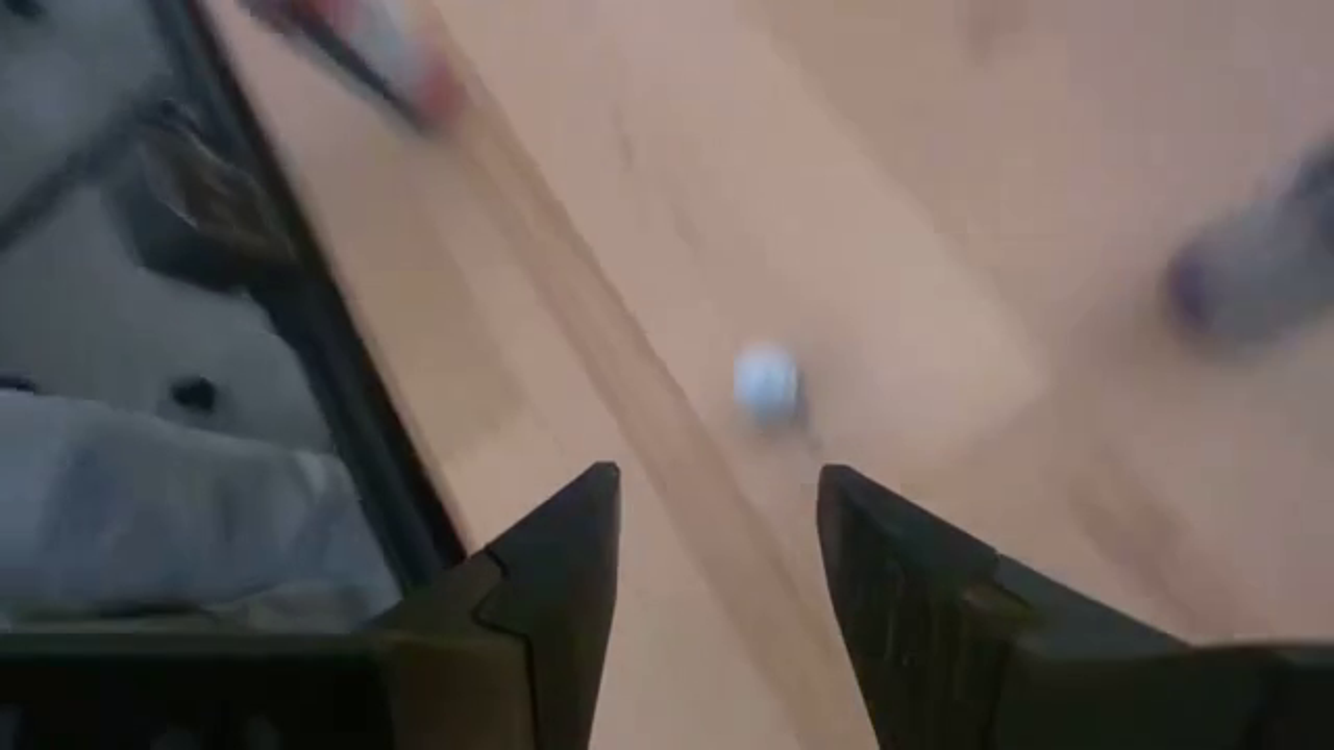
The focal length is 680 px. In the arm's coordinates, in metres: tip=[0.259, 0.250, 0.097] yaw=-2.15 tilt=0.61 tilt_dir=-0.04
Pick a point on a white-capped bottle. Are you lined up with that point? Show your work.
White-capped bottle: at (770, 384)
Where the gripper would land, going straight down: (817, 477)
Gap right in the image ≈ -0.010 m
Gap up in the image ≈ 0.026 m
Image right, in the arm's axes = (cos(yaw), sin(yaw)) = (cos(-2.15), sin(-2.15)) = (-0.547, -0.837)
Image up, in the arm's axes = (-sin(yaw), cos(yaw)) = (0.837, -0.547)
Move = gap right × image right + gap up × image up = -0.010 × (-0.547, -0.837) + 0.026 × (0.837, -0.547) = (0.027, -0.006) m
Goal = tip + move = (0.259, 0.250) + (0.027, -0.006) = (0.286, 0.244) m
Length of the move = √(0.027² + (-0.006)²) = 0.028 m
Lined up (within 0.02 m)? 0.028 ≥ 0.02, so no
